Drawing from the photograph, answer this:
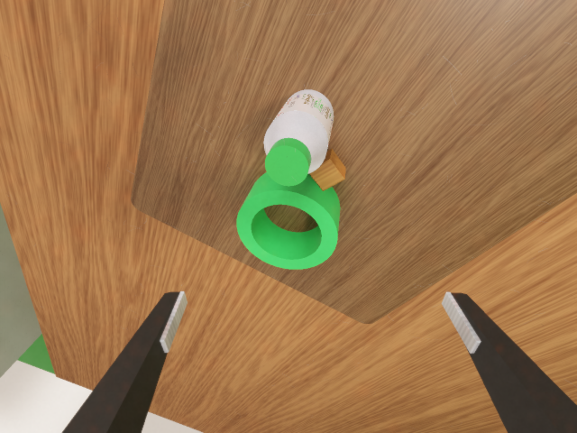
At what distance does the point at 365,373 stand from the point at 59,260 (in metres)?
0.606

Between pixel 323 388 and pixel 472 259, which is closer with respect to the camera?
pixel 472 259

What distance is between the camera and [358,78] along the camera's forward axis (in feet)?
0.790

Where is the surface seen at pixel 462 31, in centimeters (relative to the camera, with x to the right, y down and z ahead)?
(12.7, -13.6, 20.9)

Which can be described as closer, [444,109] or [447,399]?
[444,109]

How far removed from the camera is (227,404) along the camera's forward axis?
0.806 m

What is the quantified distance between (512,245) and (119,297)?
635 mm

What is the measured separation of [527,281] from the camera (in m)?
0.336

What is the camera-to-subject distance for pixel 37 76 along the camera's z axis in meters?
0.299

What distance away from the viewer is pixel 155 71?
271 mm

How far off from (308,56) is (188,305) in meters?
0.455

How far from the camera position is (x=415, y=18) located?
209mm

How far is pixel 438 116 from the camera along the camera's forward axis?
9.70 inches

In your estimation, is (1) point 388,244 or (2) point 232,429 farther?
(2) point 232,429

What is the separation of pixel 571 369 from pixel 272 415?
0.673 m

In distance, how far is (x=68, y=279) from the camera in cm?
54.8

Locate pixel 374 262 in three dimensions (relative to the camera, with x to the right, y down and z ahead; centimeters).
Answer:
(11.0, 5.8, 36.4)
